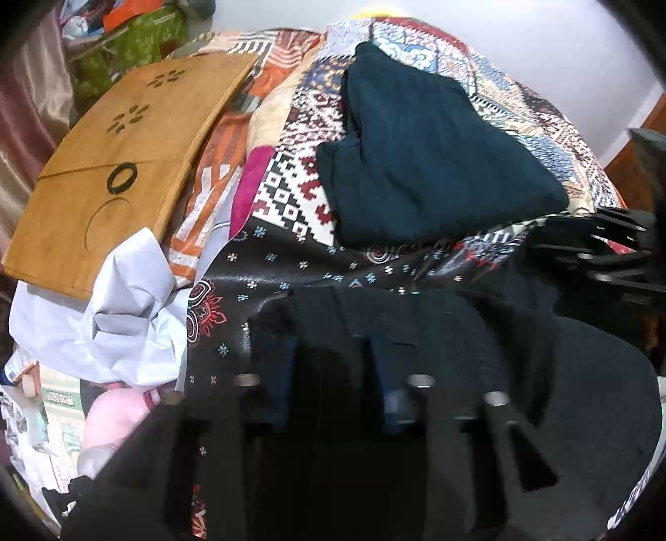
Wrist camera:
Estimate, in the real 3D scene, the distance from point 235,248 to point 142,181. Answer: Around 17.5 cm
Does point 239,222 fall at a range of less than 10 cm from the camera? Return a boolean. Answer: False
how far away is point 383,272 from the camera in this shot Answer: Around 18.4 cm
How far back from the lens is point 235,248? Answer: Around 14.7 cm
